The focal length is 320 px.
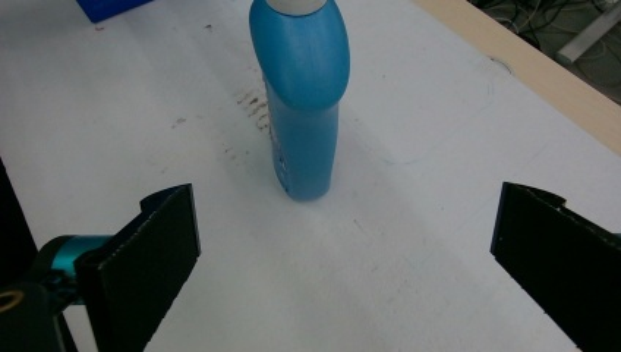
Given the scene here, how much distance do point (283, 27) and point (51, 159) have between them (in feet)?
0.981

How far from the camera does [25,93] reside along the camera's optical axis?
35.3cm

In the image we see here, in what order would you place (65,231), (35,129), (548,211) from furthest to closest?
(35,129) → (65,231) → (548,211)

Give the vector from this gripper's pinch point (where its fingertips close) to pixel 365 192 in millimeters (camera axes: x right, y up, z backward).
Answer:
(45, -10, -197)

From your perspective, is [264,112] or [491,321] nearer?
[491,321]

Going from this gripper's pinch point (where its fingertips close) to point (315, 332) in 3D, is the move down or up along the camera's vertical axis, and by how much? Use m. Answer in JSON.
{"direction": "down", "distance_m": 0.120}

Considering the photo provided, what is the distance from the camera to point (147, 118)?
34.1 centimetres

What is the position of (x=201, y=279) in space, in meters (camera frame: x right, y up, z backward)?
(-0.093, -0.089, -0.273)

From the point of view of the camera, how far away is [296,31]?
0.159m

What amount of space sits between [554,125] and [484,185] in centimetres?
11.9

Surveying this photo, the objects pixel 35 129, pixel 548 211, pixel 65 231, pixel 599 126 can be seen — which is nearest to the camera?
pixel 548 211

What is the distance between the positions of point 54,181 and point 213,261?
0.592 ft

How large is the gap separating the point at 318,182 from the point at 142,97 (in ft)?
0.753

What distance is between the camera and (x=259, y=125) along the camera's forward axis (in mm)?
339

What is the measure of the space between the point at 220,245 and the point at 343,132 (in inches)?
6.57

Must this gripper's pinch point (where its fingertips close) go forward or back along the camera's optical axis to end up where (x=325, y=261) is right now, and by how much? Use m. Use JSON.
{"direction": "forward", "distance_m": 0.169}

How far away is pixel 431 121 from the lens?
34.6 cm

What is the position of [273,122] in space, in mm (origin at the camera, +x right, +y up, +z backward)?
(-25, 36, -217)

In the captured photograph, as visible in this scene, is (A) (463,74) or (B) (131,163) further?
(A) (463,74)

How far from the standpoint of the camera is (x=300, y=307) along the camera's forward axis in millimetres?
265

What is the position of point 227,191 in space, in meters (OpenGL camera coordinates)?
(-0.079, -0.015, -0.307)

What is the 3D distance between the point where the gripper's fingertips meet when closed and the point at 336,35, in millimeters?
96

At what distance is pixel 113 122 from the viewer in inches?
13.29

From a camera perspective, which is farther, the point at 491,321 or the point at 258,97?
the point at 258,97

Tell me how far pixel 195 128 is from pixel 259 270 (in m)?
0.165

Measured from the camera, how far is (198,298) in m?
0.267

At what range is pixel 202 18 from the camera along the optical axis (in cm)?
40.7
